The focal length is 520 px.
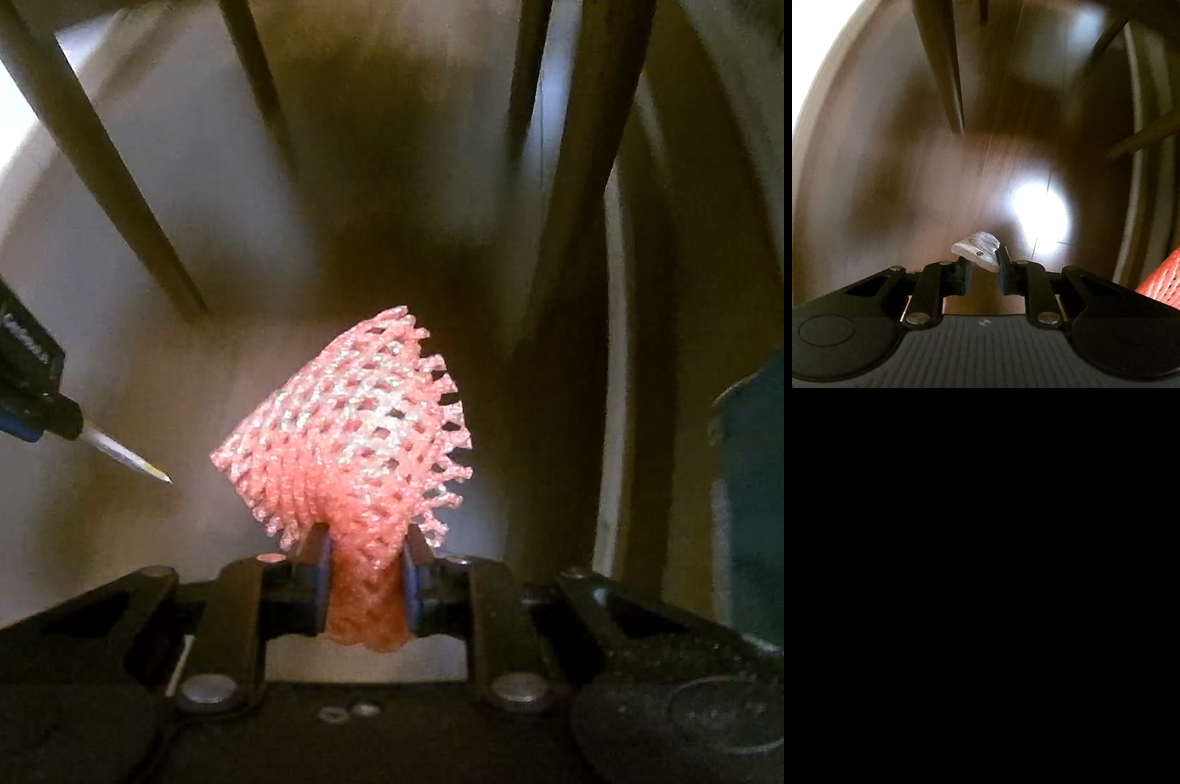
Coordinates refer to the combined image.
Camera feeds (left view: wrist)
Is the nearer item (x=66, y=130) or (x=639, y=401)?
(x=66, y=130)

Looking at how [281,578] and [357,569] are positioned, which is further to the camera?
[357,569]

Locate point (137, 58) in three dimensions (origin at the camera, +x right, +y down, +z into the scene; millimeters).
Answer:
(-493, -672, 804)

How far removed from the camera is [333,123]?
661mm

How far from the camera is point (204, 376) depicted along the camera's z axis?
1.786 feet

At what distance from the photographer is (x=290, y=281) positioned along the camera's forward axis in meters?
0.575

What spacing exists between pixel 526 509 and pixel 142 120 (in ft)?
2.719

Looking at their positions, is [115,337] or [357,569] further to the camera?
[115,337]

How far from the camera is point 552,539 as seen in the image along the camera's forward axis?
17.56 inches

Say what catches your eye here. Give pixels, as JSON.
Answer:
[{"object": "orange foam net", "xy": [354, 435]}]

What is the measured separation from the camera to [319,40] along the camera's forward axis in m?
0.748

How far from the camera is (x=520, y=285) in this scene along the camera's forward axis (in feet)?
1.783

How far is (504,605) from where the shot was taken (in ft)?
0.254

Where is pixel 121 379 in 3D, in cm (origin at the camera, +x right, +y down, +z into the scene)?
(-31.3, -1.7, 55.7)

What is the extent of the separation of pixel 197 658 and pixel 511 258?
0.550m

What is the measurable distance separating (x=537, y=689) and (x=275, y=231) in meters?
0.615

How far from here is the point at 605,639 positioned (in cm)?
6.5

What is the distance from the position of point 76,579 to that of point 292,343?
0.356m
